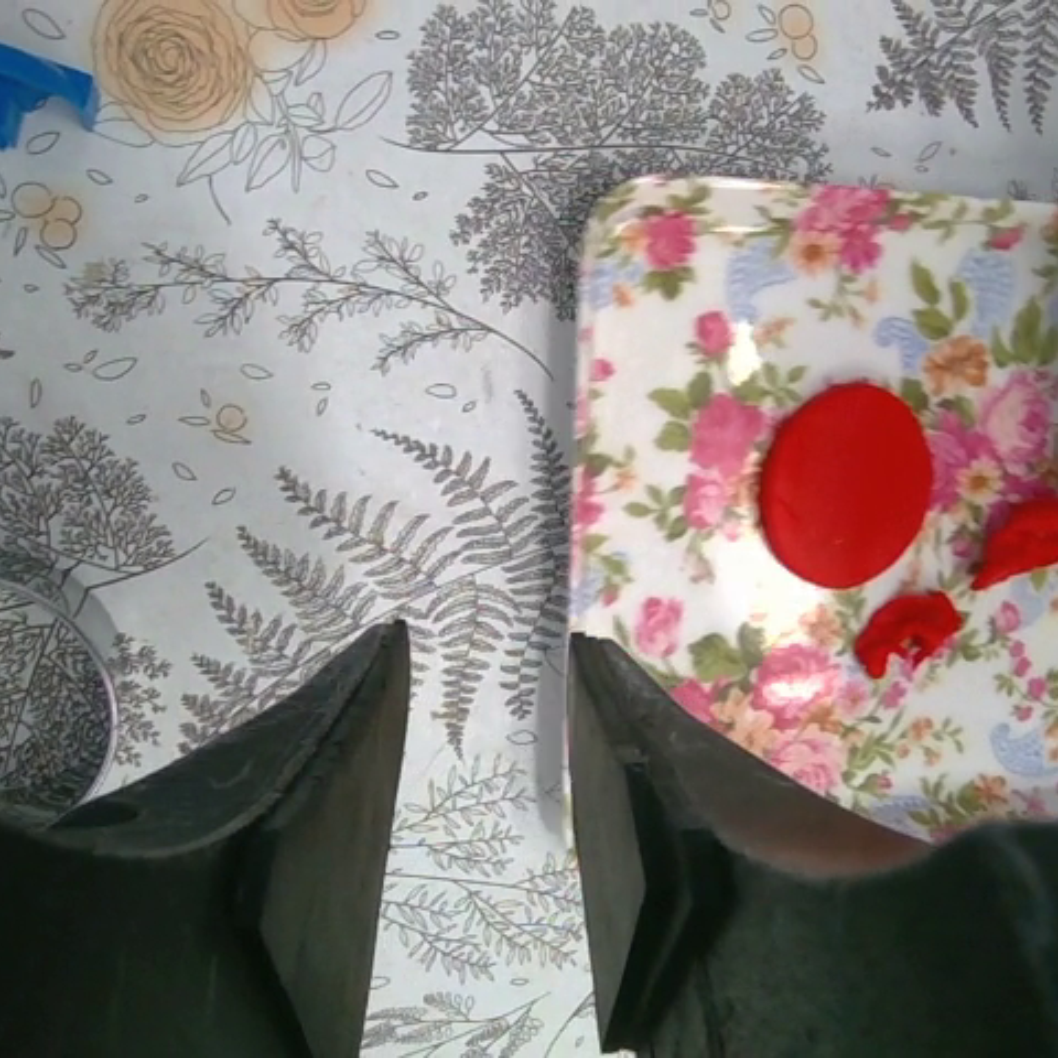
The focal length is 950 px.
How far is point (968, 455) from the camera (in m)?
0.316
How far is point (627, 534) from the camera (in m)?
0.290
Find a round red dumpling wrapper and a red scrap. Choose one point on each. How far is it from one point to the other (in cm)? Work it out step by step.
Round red dumpling wrapper: at (849, 452), depth ≈ 30.0 cm
Red scrap: at (913, 622), depth ≈ 31.4 cm
Difference in the image plane ≈ 6.1 cm
Depth difference = 31.4 - 30.0 = 1.4 cm
Straight-line distance = √(difference in the image plane² + depth difference²) = √(6.1² + 1.4²) = 6.3 cm
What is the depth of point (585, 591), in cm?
28.9
